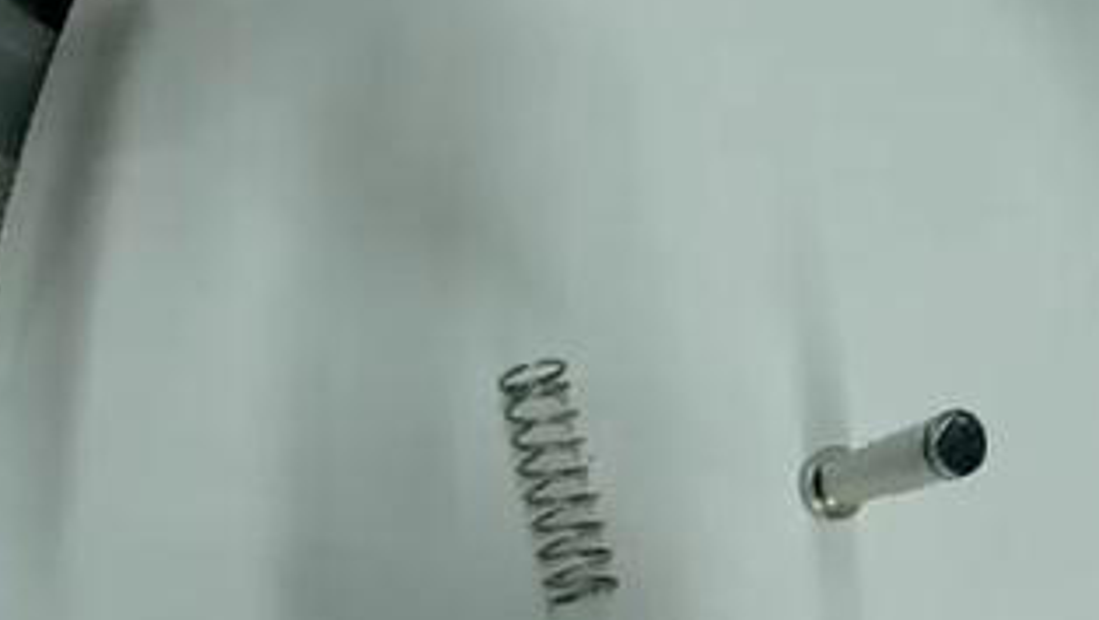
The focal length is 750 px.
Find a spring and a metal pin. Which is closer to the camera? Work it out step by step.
Spring: pixel (533, 390), depth ≈ 16.6 cm
Metal pin: pixel (939, 450), depth ≈ 10.3 cm
Compare the depths: 10.3 < 16.6
Closer: metal pin
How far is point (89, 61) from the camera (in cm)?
20.3
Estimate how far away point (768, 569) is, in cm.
15.3
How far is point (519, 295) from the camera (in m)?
0.174
